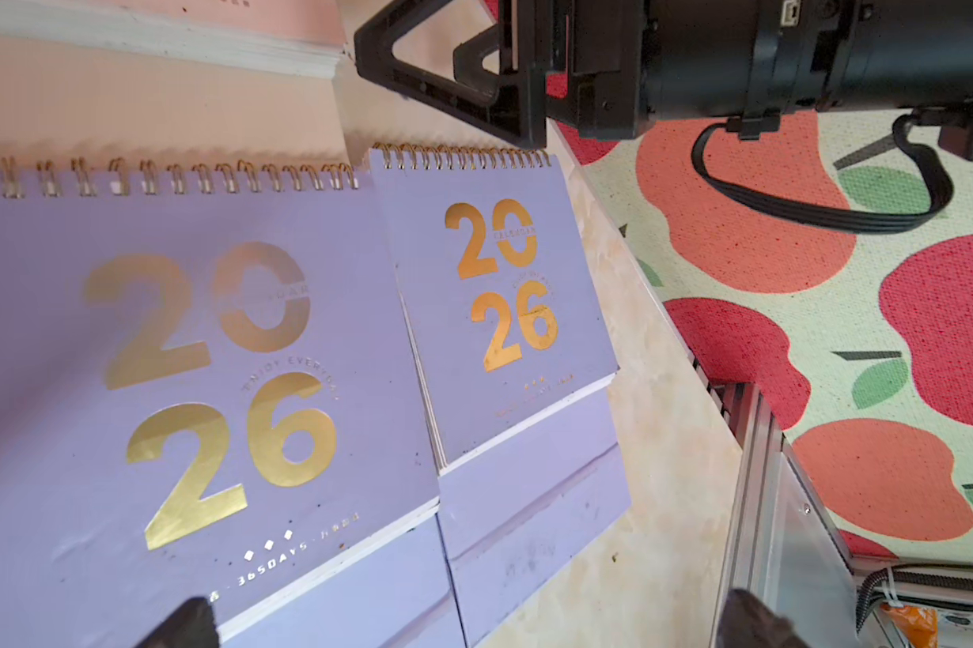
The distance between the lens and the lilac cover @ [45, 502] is 15 centimeters.
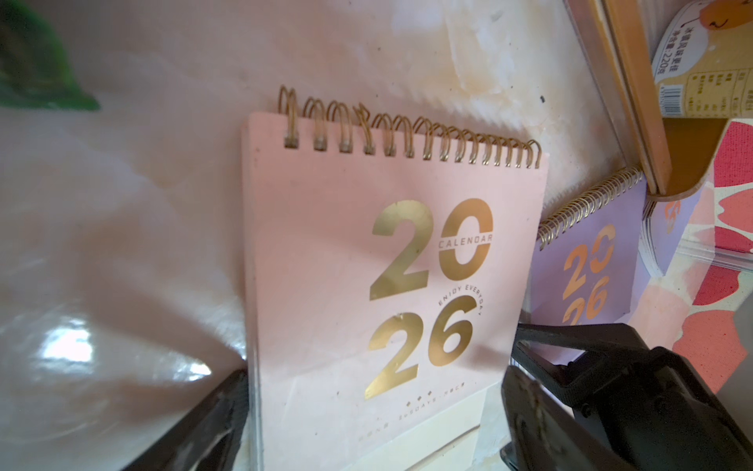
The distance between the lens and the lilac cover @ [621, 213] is 20 centimeters.
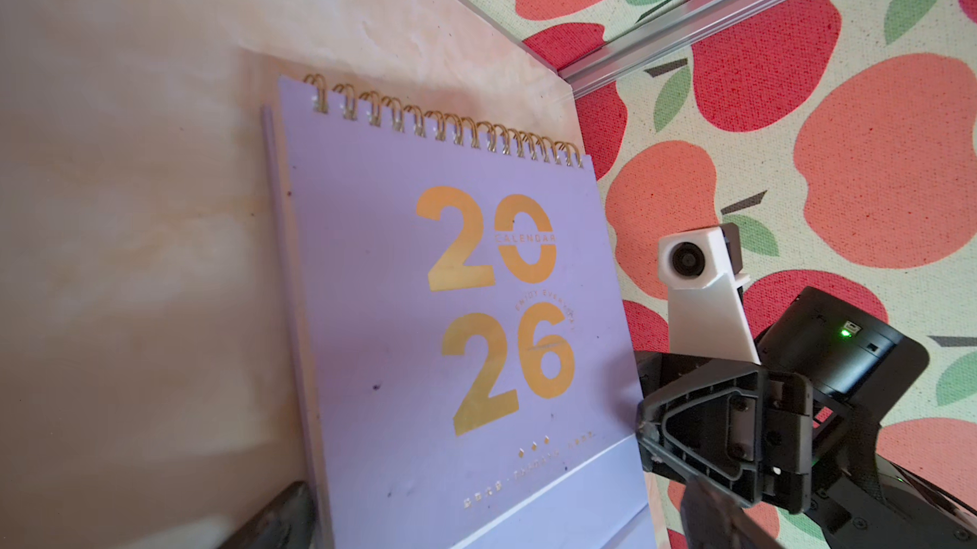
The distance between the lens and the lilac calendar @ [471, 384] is 12 centimeters.
